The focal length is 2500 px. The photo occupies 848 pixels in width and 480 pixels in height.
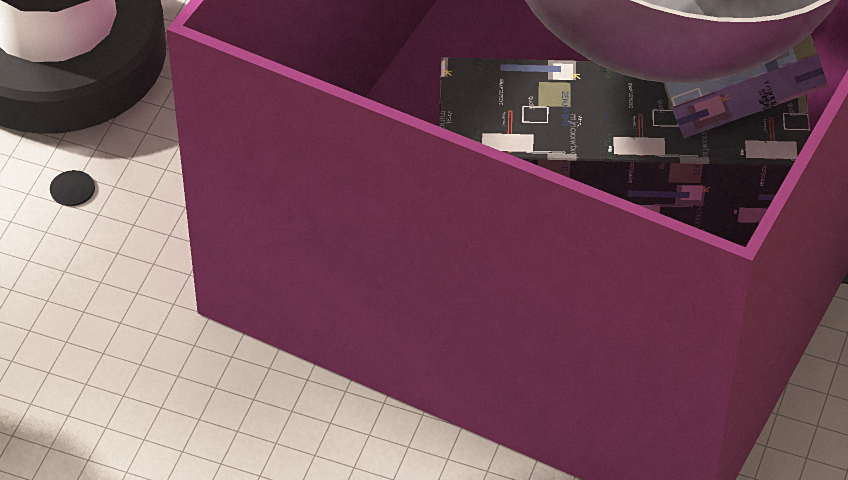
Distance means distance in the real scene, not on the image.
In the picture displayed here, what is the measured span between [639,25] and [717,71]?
0.188 feet

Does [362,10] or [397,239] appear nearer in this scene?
[397,239]

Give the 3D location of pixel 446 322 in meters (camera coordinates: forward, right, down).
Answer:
(1.241, 0.011, 0.041)

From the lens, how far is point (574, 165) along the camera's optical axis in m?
1.331

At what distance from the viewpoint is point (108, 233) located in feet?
4.552

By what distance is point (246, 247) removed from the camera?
1.281m

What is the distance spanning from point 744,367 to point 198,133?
0.951 ft

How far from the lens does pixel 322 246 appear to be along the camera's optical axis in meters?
1.247

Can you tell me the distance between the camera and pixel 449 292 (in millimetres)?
1222

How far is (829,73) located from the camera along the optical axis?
1461 mm

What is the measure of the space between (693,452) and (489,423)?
0.395 ft

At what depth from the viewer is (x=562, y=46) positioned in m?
1.474

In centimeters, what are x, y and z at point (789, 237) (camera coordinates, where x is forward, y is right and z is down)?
(115.8, 16.9, -0.1)

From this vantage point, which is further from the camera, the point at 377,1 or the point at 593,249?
the point at 377,1

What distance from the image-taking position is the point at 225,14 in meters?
1.223

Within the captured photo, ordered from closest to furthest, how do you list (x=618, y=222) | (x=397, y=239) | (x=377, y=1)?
(x=618, y=222) → (x=397, y=239) → (x=377, y=1)

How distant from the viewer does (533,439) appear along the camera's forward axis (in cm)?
127.8

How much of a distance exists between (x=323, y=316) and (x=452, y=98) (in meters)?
0.149

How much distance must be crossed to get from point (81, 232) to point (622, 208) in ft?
1.289

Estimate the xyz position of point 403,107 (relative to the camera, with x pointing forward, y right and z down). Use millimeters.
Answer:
(1442, -12, -77)

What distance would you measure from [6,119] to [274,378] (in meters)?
0.236

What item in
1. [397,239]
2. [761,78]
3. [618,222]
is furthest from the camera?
[761,78]

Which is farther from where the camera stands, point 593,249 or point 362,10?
point 362,10
